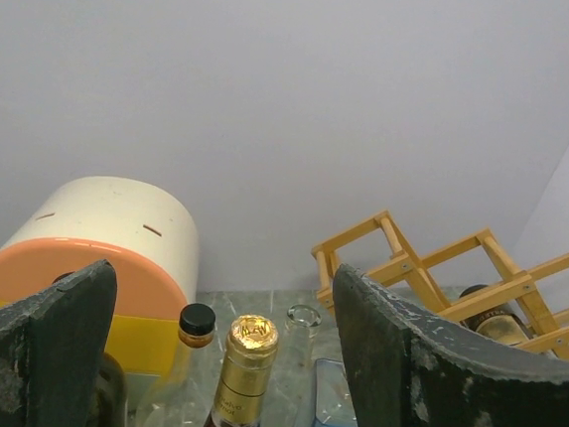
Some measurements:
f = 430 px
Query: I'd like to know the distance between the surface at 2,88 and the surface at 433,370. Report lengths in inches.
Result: I'd say 24.0in.
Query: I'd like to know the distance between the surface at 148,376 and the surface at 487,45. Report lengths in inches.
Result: I'd say 26.7in.
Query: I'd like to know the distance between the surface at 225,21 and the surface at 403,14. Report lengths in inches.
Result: I'd say 10.1in.
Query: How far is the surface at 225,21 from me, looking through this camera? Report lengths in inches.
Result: 21.9in or so.
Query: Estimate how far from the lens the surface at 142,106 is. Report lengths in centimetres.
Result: It's about 57.6cm away.
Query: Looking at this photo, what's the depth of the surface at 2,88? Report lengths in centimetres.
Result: About 51.1cm from the camera.
